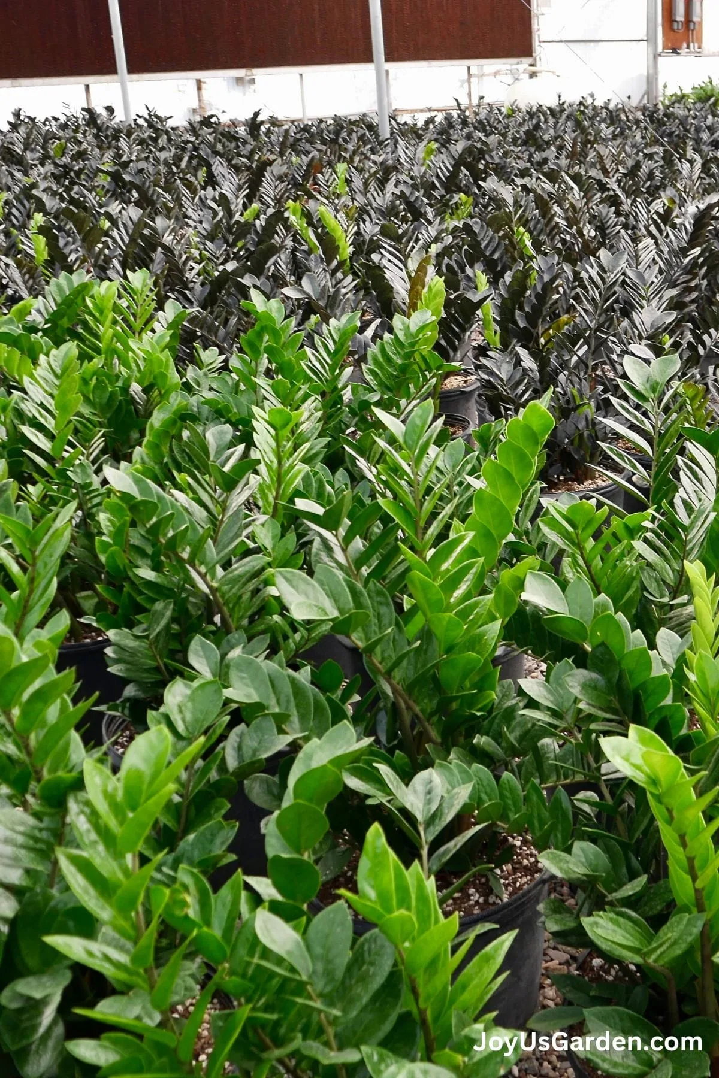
Seen from the camera, which is farther off, the spot at (338, 746) or the green zz plant located at (435, 583)?

The green zz plant located at (435, 583)

Work out how far the green zz plant located at (435, 583) is from the plant stem located at (420, 1013). Use cm.

Approximately 43.5 cm

What's the distance to the spot at (567, 763) from the camera position (cm)?

Approximately 143.5 cm

Looking at this photo, is the green leaf located at (98, 959) farther from the camera than the spot at (467, 629)?

No

Please estimate how far the spot at (56, 797) lies from the green leaf located at (98, 959). Use cm.

Approximately 16.9 cm

